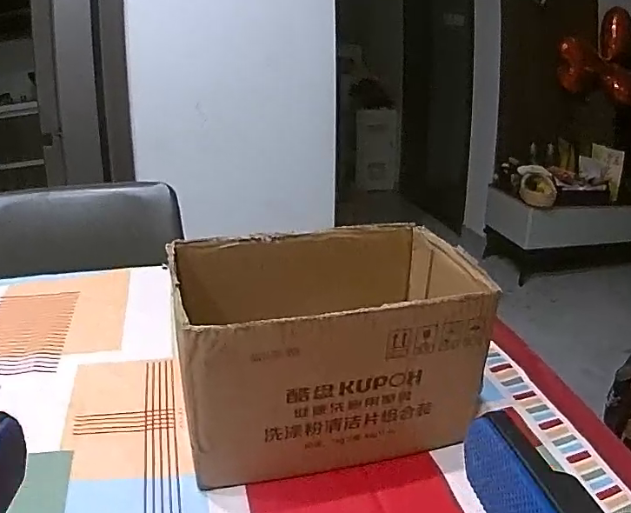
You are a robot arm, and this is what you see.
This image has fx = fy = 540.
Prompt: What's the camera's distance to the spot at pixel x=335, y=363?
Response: Looks like 36.0 centimeters.

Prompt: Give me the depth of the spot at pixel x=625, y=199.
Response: It's roughly 251.5 centimeters from the lens.

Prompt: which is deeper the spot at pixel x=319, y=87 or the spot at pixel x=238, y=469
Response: The spot at pixel x=319, y=87.

